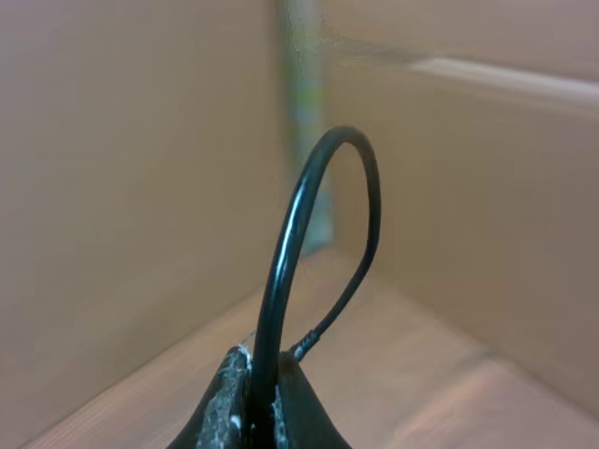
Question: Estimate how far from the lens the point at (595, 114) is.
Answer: It's 15.5 in away.

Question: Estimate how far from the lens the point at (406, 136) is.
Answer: It's 22.9 in away.

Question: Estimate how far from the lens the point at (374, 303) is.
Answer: It's 30.5 in away.

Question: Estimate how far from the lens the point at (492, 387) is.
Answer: It's 24.7 in away.

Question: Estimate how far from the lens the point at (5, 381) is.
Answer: It's 21.7 in away.

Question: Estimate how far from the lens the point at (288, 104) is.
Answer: It's 27.4 in away.

